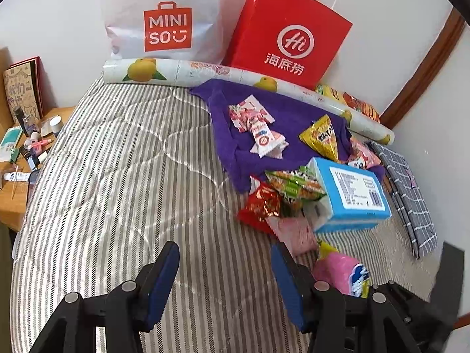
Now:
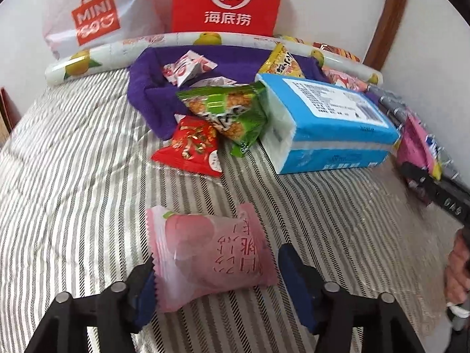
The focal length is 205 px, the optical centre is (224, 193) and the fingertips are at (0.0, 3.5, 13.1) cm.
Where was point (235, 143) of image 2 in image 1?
[289, 208]
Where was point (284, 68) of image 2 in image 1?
[324, 137]
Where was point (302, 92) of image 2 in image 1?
[339, 184]
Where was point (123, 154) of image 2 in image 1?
[208, 198]
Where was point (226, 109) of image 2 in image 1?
[297, 196]
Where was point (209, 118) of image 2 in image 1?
[283, 195]
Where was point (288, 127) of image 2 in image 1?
[327, 212]
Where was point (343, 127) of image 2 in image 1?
[357, 214]
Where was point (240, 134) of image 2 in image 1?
[296, 207]
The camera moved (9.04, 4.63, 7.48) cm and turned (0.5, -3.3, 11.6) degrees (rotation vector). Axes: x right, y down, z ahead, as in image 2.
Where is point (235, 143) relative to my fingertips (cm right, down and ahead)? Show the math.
In image 1: (289, 208)
Lens distortion: small
With the camera's turn undone = (289, 208) rotated by (-0.5, 3.3, -11.6) degrees = (304, 195)
Disparity in x = 304 - 235 = 69 px
Pixels from centre = 304 - 224 = 80 px
Depth = (focal length × move right - pixels from centre × move ahead) / disparity = (205 × 9.04 - 80 × 7.48) / 69 = (1853.2 - 598.4) / 69 = 1254.8 / 69 = 18.2 cm
Right of the camera ≈ 0.9 cm
Down from the camera ≈ -4.6 cm
From the fingertips = (right, down, depth) - fingertips = (0.9, -4.6, 18.2) - (0.0, 3.5, 13.1) = (0.9, -8.1, 5.1) cm
Would the fingertips close on that exact spot? no
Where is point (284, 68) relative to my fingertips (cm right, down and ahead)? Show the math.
In image 1: (324, 137)
Lens distortion: too large to triangulate
Depth ≈ 24.5 cm
Right of the camera ≈ 8.6 cm
Down from the camera ≈ -18.0 cm
From the fingertips = (right, down, depth) - fingertips = (8.6, -18.0, 24.5) - (0.0, 3.5, 13.1) = (8.6, -21.5, 11.4) cm
Would the fingertips close on that exact spot? no
